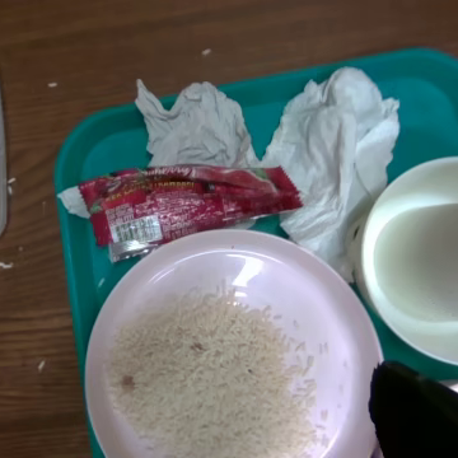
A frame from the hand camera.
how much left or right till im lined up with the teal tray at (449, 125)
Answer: Best guess: 0.195 m right.
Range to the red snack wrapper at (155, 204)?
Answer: Its depth is about 0.270 m.
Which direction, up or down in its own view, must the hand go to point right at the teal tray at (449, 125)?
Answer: I'd say up.
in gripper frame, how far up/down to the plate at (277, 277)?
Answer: The gripper's vertical error to the plate at (277, 277), expressed in its own frame, is 0.078 m down.
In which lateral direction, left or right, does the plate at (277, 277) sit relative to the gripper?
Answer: Right, I think.
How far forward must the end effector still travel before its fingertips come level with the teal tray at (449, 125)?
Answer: Looks like 0.224 m.
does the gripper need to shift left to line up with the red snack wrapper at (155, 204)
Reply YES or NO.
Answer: YES
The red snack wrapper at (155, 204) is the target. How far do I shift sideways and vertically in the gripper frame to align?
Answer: The in-plane displacement from the gripper axis to the red snack wrapper at (155, 204) amounts to 0.013 m left and 0.031 m down.
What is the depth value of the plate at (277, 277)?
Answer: The camera is 0.278 m from the plate at (277, 277).
